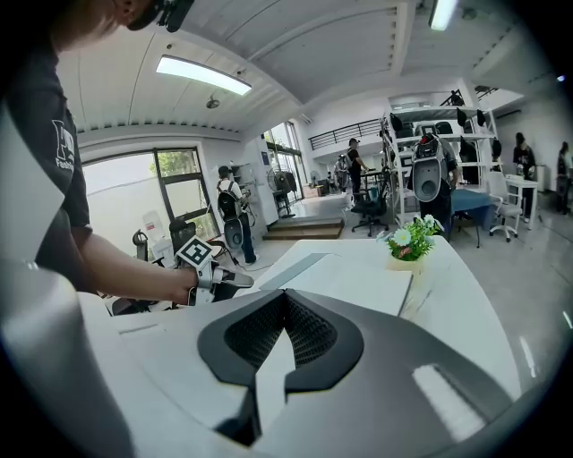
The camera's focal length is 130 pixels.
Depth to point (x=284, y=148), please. 4.76 metres.
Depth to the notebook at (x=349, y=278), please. 0.27 metres.
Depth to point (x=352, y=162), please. 2.92 metres.
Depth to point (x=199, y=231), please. 2.76 metres.
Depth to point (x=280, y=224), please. 3.37 metres.
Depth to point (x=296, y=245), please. 0.72 metres.
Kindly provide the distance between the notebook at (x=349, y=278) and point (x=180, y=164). 3.49 metres.
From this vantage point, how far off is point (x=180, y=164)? 2.33 metres.
